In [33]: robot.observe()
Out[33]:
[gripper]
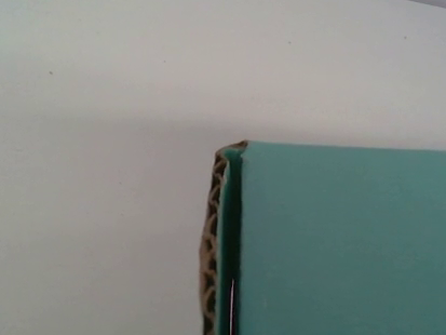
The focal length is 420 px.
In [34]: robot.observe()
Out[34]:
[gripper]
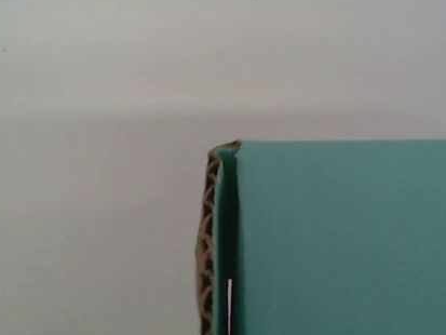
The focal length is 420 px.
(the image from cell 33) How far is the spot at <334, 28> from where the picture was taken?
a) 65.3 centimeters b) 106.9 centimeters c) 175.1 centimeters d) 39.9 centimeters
d) 39.9 centimeters
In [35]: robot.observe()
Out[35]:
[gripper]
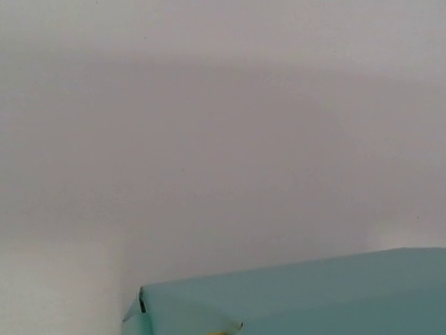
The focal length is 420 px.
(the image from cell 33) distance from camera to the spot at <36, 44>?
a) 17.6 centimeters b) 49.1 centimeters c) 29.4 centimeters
c) 29.4 centimeters
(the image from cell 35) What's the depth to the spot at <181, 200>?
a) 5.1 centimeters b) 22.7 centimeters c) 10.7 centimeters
b) 22.7 centimeters
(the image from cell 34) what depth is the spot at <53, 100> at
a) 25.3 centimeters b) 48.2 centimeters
a) 25.3 centimeters
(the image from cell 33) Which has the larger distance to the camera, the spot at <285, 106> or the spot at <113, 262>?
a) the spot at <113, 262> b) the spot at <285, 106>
b) the spot at <285, 106>
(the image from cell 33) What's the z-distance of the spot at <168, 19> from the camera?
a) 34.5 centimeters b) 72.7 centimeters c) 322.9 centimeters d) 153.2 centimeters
a) 34.5 centimeters
